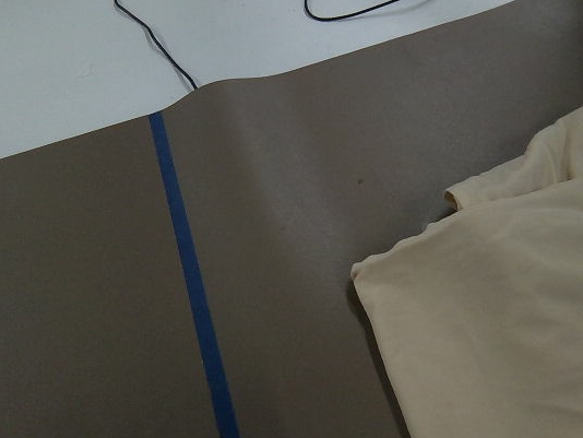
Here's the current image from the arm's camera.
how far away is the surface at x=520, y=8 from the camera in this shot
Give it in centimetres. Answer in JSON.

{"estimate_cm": 39.7}

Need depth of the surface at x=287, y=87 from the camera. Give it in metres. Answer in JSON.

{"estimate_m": 0.383}

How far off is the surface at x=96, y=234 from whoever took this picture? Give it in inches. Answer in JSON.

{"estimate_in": 13.3}

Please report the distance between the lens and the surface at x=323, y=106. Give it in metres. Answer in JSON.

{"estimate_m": 0.370}

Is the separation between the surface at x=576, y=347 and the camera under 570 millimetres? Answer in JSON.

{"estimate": true}

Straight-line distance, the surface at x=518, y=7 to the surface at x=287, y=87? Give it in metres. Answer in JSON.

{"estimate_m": 0.199}

